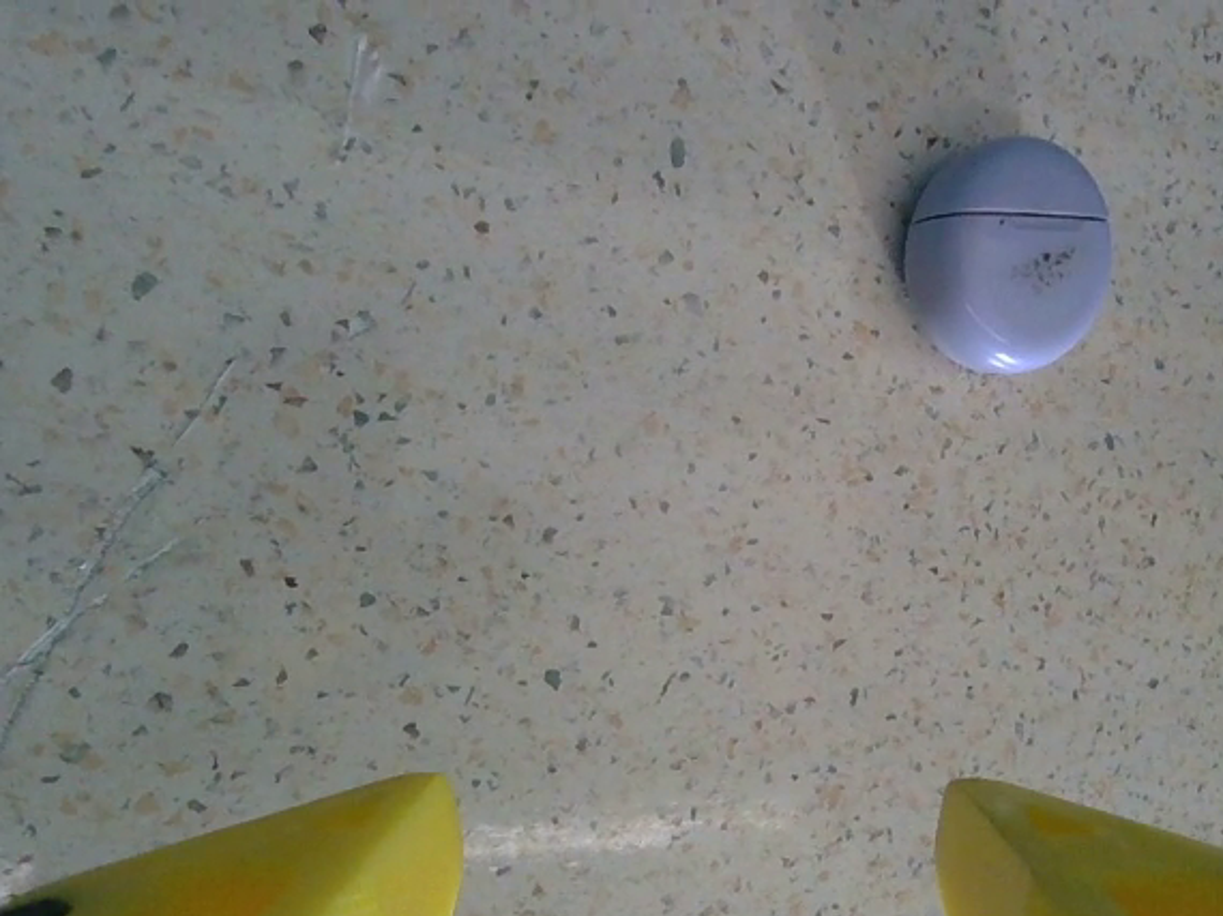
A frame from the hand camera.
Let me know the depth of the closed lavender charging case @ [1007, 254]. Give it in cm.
~17.0 centimeters
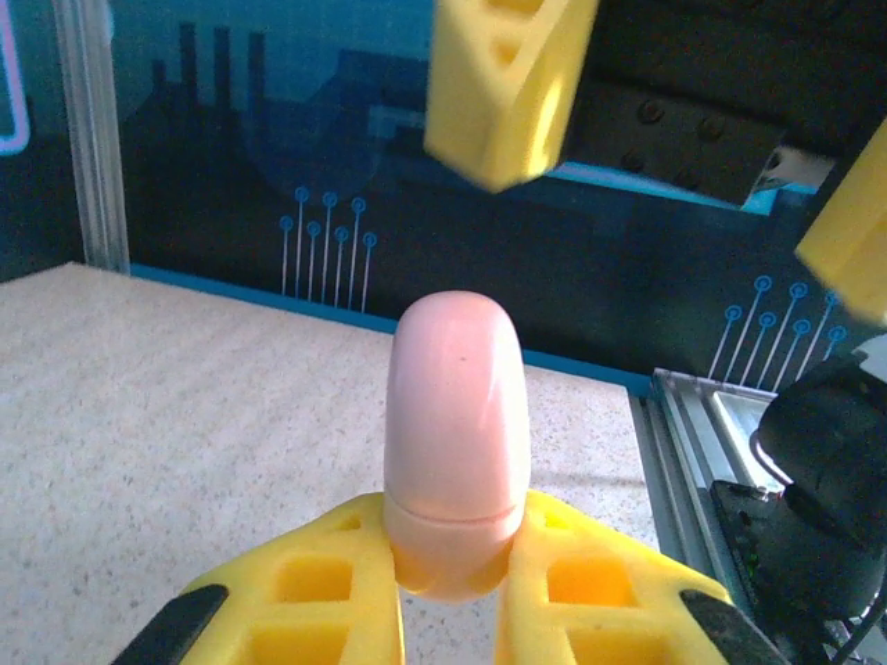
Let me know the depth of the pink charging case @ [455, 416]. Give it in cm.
~6.9 centimeters
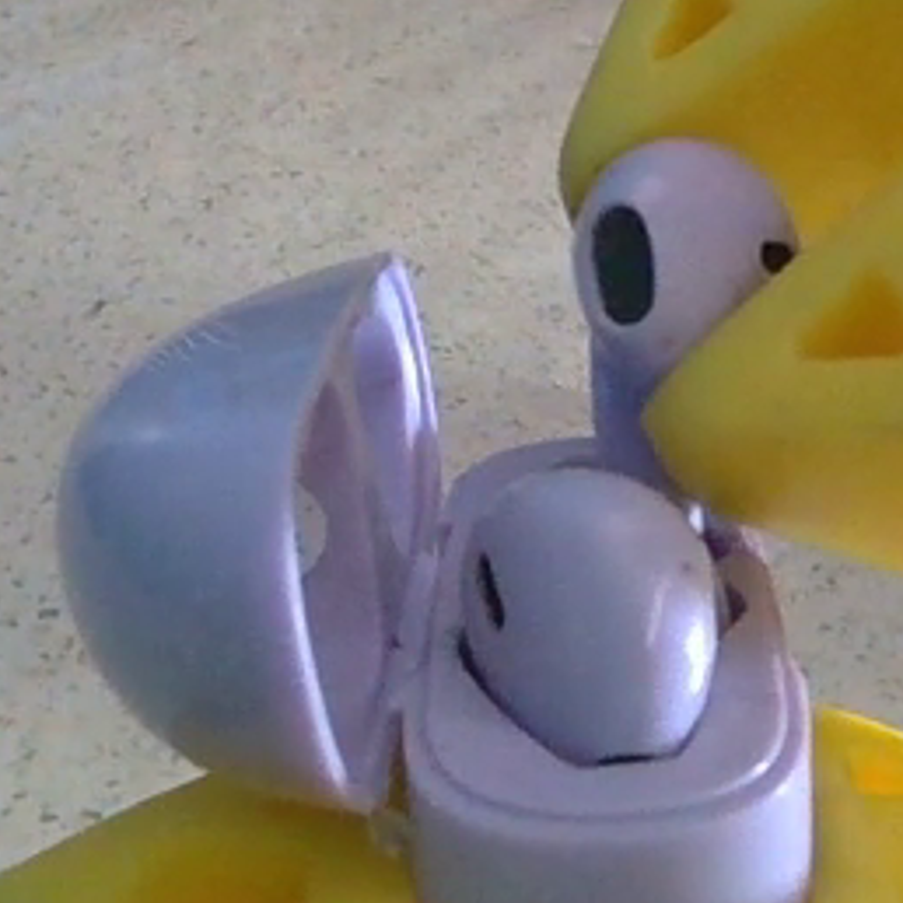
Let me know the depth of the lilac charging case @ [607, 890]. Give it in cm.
~5.8 centimeters
